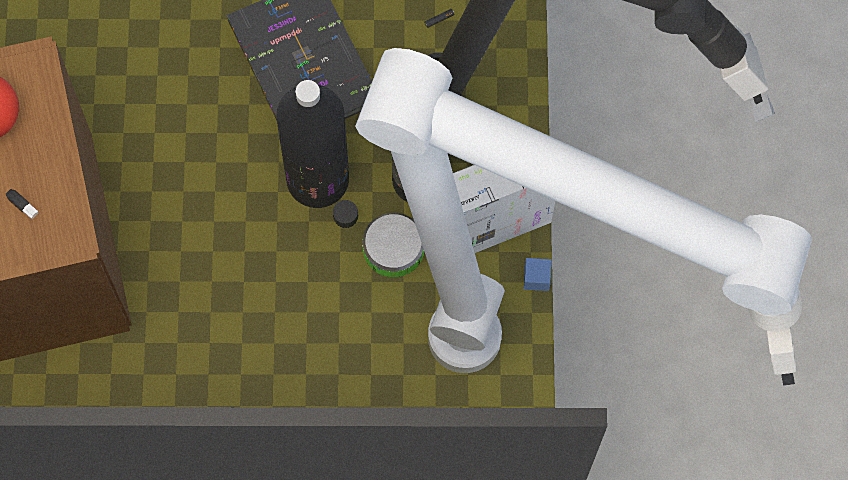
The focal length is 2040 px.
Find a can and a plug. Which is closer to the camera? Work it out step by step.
Can: pixel (392, 245), depth ≈ 279.0 cm
Plug: pixel (21, 203), depth ≈ 249.6 cm
Depths: 249.6 < 279.0
Closer to the camera: plug
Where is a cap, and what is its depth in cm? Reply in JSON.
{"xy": [345, 213], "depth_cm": 282.1}
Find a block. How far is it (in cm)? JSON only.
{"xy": [537, 274], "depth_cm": 277.8}
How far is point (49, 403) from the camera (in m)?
2.750
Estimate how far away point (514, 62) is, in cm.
291.8
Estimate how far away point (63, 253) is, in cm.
249.0
